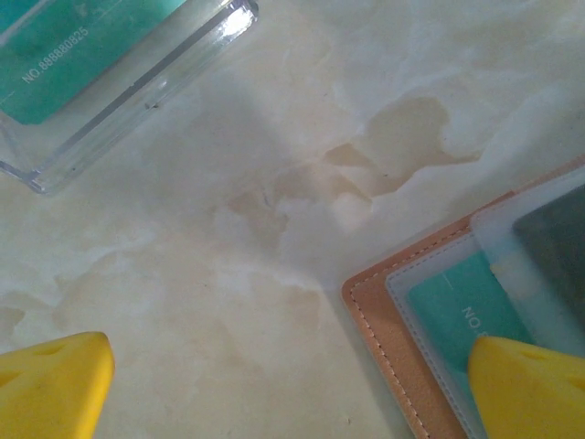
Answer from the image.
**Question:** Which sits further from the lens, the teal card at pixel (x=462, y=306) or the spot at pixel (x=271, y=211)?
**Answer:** The spot at pixel (x=271, y=211)

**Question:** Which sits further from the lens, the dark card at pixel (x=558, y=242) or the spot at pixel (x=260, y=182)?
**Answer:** The spot at pixel (x=260, y=182)

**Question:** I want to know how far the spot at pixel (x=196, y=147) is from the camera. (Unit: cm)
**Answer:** 12.6 cm

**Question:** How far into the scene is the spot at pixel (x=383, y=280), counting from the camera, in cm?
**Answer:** 10.7 cm

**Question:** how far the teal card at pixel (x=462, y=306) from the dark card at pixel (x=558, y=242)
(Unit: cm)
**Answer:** 3.0 cm

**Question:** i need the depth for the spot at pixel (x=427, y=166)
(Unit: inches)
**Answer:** 4.4 in

